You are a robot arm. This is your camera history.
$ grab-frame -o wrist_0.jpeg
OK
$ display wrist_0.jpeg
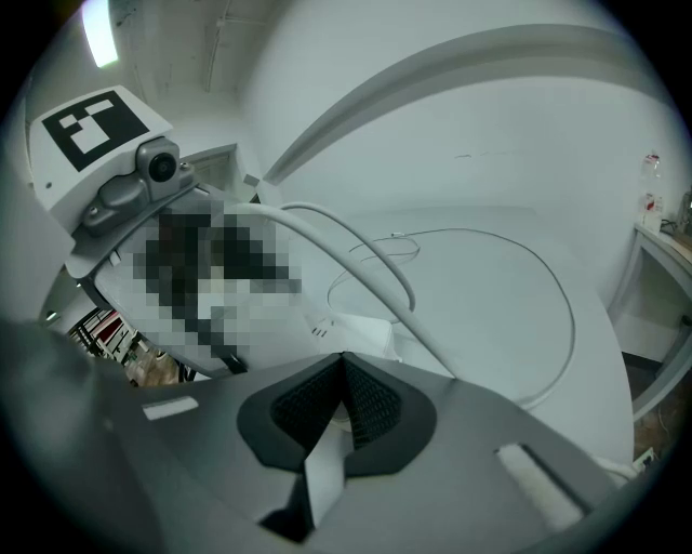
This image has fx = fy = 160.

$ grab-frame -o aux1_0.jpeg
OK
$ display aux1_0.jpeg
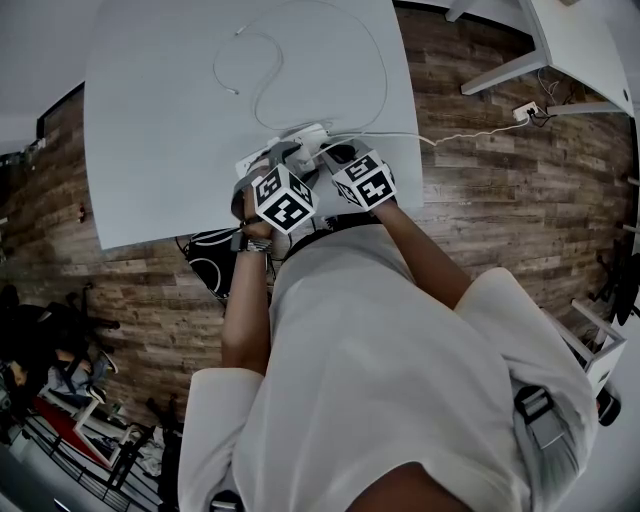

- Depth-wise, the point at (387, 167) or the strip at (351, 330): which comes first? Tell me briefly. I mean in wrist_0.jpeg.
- Should be the strip at (351, 330).
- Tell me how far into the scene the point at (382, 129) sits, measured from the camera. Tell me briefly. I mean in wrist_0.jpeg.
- 801 mm.
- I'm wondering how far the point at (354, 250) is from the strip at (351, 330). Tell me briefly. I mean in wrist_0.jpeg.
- 317 mm
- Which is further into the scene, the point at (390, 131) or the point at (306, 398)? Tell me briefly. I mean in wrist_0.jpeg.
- It would be the point at (390, 131).
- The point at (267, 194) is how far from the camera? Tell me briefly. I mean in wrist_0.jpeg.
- It's roughly 2207 mm from the lens.
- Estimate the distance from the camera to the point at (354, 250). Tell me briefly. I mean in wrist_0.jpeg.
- Estimated at 437 mm.
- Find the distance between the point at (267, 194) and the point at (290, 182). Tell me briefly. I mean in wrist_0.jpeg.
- Best guess: 602 mm.
